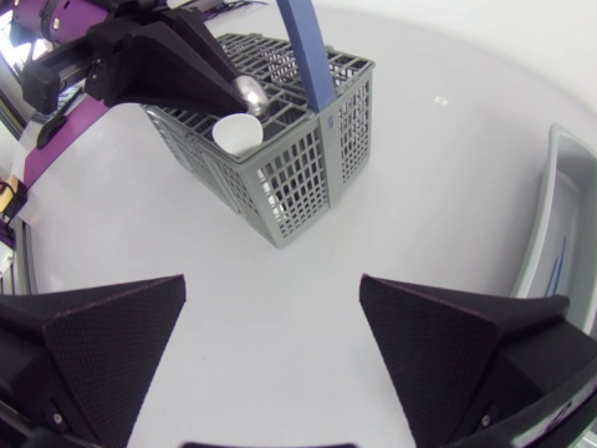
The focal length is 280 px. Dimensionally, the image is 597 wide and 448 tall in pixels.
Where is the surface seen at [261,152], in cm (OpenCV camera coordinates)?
(-2.2, -4.4, 17.0)

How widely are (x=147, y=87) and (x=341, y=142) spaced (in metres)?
0.15

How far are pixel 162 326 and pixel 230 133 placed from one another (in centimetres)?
12.1

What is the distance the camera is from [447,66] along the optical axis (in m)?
0.38

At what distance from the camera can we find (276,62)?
0.22 meters

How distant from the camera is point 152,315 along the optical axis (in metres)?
0.07

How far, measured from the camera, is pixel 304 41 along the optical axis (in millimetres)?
147

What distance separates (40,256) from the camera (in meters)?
0.31

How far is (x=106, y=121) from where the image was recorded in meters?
0.48

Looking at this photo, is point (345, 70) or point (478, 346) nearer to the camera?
point (478, 346)

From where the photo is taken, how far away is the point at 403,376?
7.1 centimetres

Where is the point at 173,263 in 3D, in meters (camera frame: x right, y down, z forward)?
(-0.129, 0.042, 0.272)

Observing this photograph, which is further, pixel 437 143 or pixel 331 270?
pixel 437 143

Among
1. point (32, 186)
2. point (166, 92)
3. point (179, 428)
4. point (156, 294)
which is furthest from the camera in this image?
point (32, 186)

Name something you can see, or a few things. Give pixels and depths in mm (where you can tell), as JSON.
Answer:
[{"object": "basket", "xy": [287, 162], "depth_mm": 189}, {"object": "organizer", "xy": [567, 237]}]

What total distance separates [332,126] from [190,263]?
18.8cm

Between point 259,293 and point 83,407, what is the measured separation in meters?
0.21

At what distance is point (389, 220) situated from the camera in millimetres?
259
